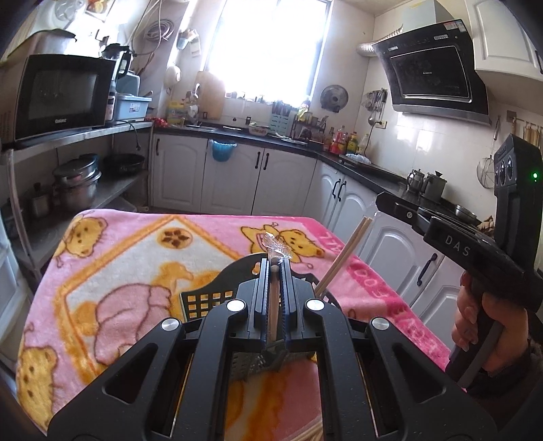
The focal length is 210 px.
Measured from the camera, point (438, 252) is 50.7 centimetres away.
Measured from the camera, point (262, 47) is 162.8 centimetres away.
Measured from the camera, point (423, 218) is 12.7 centimetres away.
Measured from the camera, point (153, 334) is 5.6 centimetres away.
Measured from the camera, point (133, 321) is 24.3 centimetres away.
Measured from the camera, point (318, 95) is 181.3 centimetres away.
